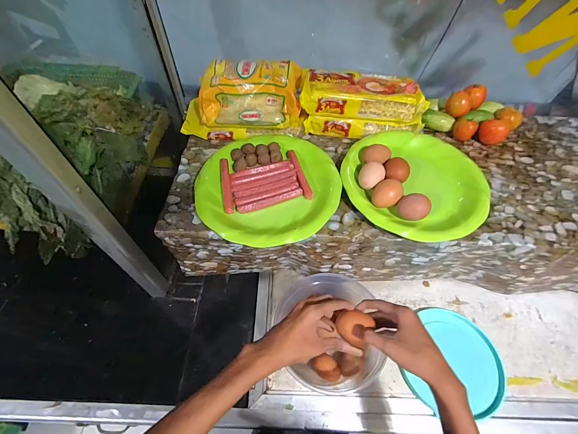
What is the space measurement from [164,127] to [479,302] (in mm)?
799

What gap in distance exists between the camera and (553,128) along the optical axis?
612mm

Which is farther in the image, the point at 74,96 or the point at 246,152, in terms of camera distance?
the point at 246,152

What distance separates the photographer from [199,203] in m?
0.456

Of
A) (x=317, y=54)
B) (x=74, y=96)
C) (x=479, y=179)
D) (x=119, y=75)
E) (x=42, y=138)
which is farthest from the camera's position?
(x=317, y=54)

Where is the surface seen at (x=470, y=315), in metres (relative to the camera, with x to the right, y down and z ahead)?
(0.381, 0.207, 0.595)

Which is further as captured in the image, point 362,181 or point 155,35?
point 155,35

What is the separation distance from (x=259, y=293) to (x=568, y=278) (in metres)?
0.620

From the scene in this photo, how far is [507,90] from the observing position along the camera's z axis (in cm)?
87.6

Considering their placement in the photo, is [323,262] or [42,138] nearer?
[42,138]

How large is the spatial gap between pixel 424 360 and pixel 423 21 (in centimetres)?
76.5

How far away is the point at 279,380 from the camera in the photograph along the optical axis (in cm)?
51.2

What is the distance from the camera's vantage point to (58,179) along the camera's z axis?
0.315 metres

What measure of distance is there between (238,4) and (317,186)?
18.40 inches

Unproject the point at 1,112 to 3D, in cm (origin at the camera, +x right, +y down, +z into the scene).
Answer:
(-25.1, -9.1, 24.6)

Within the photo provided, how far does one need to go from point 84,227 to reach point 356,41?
2.458 feet

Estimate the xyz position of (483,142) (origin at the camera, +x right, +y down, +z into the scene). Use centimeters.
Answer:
(38.8, -14.9, 56.4)

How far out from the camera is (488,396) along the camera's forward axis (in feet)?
1.674

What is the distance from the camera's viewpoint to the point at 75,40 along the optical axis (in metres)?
0.635

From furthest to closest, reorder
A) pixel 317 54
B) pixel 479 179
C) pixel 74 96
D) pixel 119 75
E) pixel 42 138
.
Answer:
pixel 317 54
pixel 119 75
pixel 479 179
pixel 74 96
pixel 42 138

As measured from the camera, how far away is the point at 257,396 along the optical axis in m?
0.495

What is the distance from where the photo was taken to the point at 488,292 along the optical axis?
2.031 feet

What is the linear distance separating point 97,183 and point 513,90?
112.9cm
